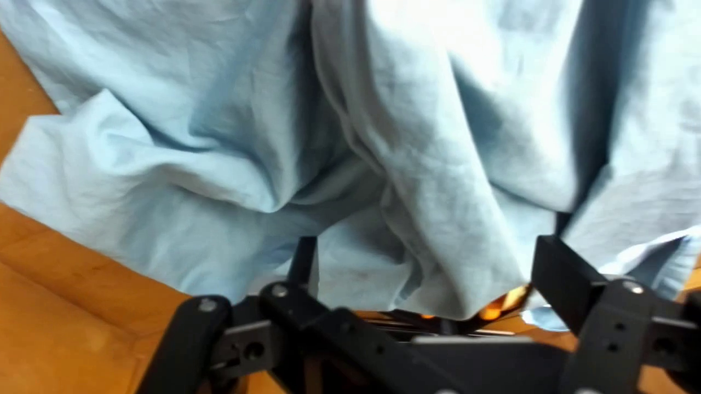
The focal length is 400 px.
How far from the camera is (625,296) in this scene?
111 mm

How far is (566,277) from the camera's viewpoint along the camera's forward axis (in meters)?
0.14

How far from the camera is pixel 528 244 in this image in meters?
0.22

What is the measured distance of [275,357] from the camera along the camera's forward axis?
11.6cm

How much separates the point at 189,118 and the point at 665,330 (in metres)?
0.23

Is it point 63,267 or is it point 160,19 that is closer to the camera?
point 160,19

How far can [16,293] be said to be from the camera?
0.33 metres

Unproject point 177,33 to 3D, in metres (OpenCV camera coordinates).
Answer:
(-0.091, -0.088, 0.211)

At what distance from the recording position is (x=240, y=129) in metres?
0.23

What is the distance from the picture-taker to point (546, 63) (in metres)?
0.18

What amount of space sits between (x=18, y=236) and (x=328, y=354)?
34.2 centimetres

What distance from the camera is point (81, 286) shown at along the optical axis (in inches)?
14.23

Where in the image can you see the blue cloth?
(164,164)

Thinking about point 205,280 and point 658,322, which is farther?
point 205,280

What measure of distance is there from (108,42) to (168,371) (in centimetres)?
19.9

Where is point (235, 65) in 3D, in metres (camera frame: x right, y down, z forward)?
(-0.062, -0.071, 0.212)

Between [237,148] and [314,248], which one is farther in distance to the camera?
[237,148]

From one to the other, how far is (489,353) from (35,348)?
38.6 cm
